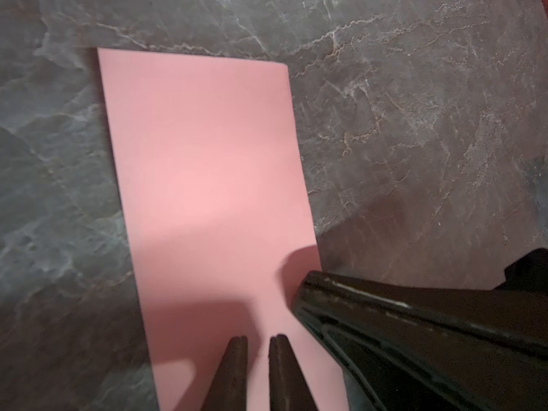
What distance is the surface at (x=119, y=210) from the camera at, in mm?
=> The camera is 86 millimeters from the surface at (x=119, y=210).
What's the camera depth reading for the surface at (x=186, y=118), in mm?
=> Close to 102 millimeters.
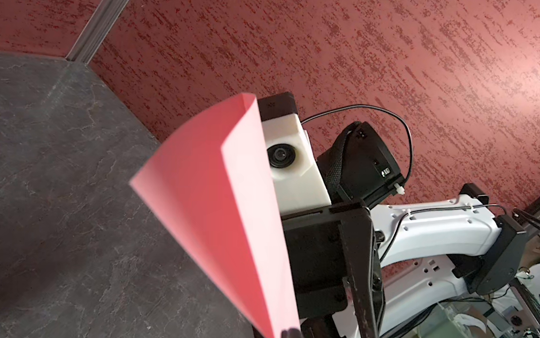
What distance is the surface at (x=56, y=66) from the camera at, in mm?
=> The camera is 709 millimeters from the surface at (x=56, y=66).
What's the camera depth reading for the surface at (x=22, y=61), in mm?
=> Close to 639 millimeters.
